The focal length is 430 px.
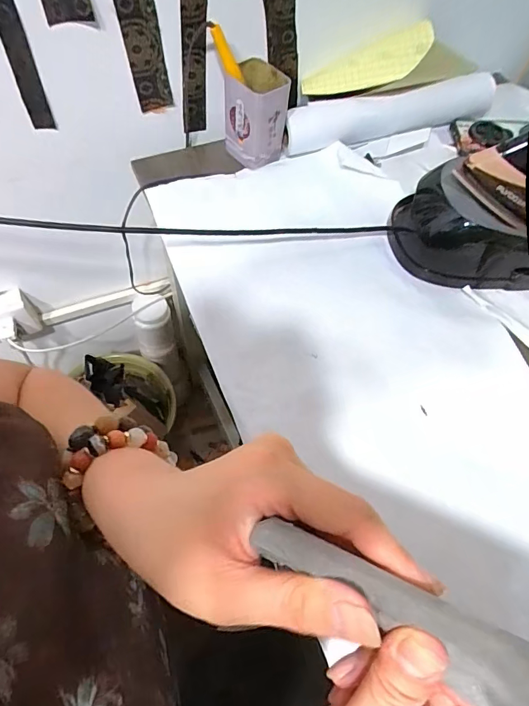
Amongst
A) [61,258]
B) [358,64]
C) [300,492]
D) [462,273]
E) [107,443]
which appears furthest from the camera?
[61,258]

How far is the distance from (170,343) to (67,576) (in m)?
0.74

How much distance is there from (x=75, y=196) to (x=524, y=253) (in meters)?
0.59

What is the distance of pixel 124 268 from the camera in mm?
825

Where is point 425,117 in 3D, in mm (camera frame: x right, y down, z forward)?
(246, -359, 654)

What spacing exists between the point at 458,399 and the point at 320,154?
0.40m

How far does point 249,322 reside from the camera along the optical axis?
1.686ft

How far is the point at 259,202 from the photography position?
25.60 inches

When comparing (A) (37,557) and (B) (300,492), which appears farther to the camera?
(A) (37,557)

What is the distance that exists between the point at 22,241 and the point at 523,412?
29.90 inches

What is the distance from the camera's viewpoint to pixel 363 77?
0.62 metres

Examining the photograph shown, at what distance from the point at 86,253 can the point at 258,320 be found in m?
0.42

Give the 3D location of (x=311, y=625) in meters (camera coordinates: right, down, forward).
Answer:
(0.017, 0.096, 0.152)

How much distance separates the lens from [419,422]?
466 millimetres

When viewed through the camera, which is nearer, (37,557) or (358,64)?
(37,557)

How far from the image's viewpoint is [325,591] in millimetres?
154

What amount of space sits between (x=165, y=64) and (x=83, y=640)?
0.61 m

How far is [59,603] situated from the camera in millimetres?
210

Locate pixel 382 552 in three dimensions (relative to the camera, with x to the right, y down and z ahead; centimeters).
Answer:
(4.7, 7.9, 17.1)

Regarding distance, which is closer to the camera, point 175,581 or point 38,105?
point 175,581

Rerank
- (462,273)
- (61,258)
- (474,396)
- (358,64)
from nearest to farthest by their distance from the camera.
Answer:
(474,396), (462,273), (358,64), (61,258)

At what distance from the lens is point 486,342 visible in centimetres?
51.5

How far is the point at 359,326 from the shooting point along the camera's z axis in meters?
0.52
